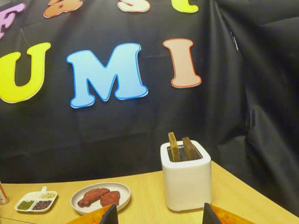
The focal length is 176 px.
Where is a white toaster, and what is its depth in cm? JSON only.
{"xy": [186, 180], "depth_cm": 40.5}
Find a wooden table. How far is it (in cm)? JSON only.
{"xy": [160, 218], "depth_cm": 42.1}
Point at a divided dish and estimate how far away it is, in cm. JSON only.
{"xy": [36, 201], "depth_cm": 49.1}
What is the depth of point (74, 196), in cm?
51.1
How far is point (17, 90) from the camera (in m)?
0.656
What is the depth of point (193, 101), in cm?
92.9
